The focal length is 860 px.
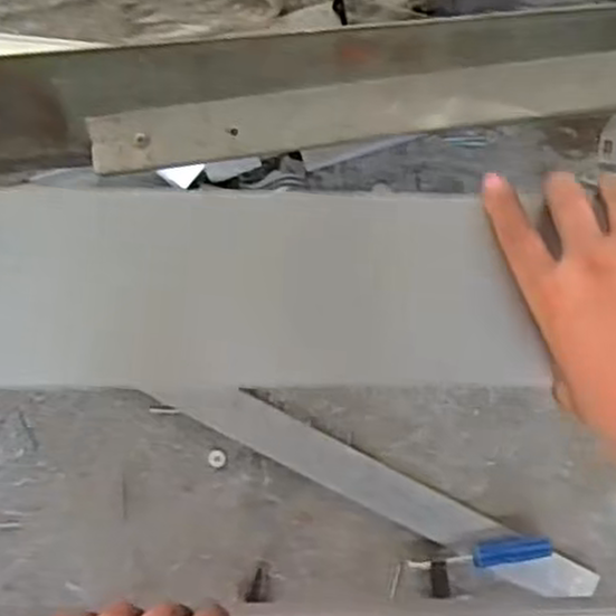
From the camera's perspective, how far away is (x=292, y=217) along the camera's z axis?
99.7 cm

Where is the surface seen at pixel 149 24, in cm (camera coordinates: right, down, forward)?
(-17.9, -32.5, 99.8)

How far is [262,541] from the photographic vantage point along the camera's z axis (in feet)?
3.232

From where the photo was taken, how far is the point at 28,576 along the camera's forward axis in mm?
1034

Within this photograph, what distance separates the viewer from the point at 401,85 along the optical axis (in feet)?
2.019

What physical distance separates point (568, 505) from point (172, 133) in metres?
0.643

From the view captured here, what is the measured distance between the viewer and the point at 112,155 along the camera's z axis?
0.626 m

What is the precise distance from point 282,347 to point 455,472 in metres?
0.246

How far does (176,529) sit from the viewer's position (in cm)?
99.2

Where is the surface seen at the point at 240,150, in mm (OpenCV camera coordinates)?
(-47, -114, 626)

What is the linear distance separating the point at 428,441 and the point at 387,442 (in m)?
0.048

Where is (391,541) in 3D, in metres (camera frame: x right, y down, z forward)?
(0.099, 0.267, 0.999)

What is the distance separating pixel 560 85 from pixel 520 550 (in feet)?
1.870

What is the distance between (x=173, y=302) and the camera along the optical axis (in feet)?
3.196

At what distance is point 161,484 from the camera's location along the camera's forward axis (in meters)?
1.004

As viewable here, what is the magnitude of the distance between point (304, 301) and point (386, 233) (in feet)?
0.410

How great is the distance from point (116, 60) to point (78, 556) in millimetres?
602

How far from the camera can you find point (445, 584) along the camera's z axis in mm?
976
